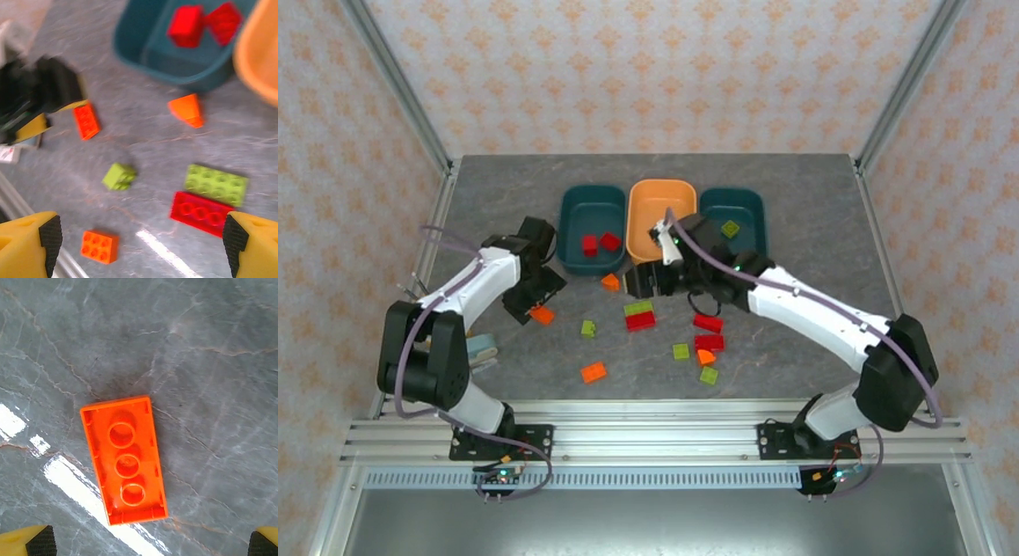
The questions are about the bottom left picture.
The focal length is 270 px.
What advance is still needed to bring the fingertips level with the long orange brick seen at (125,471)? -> Around 1.7 in to go.
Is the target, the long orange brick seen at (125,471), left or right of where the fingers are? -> Should be left.
